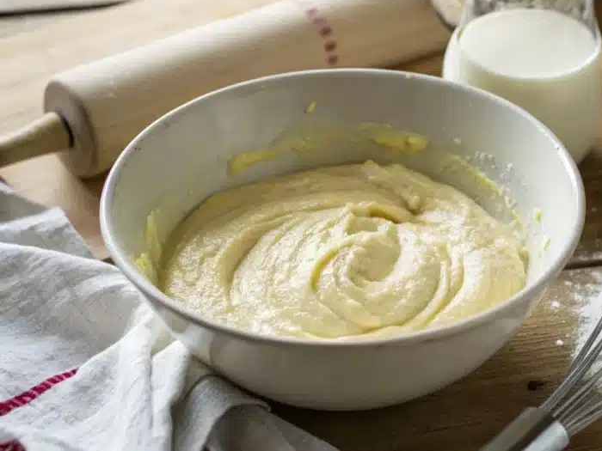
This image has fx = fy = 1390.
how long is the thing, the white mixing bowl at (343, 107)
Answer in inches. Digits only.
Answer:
9.9
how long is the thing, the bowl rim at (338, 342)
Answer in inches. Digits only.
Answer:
8.5
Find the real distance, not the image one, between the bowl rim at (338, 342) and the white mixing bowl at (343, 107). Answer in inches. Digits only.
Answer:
8.2
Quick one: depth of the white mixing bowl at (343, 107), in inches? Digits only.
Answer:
30.4
